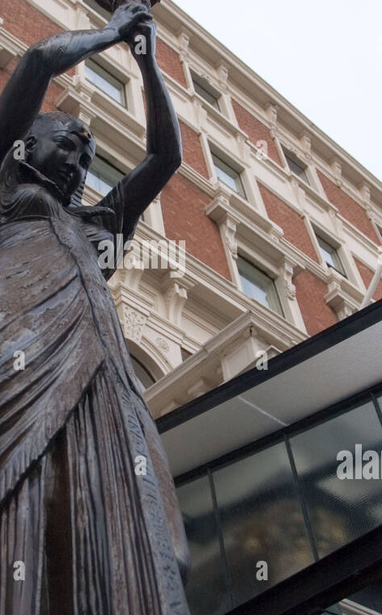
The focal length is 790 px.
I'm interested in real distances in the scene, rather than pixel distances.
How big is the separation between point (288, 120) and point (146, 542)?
23481 mm

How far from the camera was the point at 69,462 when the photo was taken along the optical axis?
5.19 ft

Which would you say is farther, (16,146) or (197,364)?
(197,364)

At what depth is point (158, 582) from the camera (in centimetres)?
139

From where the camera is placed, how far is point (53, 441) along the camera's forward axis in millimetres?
1591

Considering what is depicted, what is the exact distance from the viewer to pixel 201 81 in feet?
70.8

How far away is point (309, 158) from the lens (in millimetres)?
24069

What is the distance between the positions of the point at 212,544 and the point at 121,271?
661cm

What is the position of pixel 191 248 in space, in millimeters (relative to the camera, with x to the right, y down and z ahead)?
(2, -1103, 14668)

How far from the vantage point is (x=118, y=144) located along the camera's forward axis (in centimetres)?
1507

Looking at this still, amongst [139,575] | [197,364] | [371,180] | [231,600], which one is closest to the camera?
[139,575]

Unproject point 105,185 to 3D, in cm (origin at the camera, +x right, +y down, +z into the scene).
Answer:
(-153, -218, 1408)

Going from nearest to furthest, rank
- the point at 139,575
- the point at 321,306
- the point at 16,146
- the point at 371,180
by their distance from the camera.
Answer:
the point at 139,575
the point at 16,146
the point at 321,306
the point at 371,180

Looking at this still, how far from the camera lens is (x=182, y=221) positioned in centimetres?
1520

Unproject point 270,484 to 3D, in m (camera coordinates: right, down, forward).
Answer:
(0.61, 1.36, 6.18)

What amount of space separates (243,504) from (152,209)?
350 inches

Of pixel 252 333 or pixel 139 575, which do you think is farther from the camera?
pixel 252 333

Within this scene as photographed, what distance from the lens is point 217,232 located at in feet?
52.6

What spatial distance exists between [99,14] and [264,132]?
6.69m

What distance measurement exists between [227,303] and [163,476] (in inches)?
467

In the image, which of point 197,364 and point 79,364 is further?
point 197,364

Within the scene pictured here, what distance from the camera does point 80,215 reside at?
8.37 feet

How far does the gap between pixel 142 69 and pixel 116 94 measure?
14.9 metres
